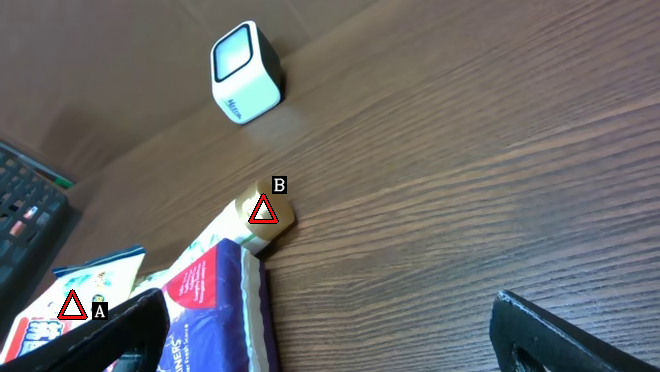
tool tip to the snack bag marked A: 13.1 in
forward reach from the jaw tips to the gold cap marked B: 6.5 in
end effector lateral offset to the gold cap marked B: left 2.1 in
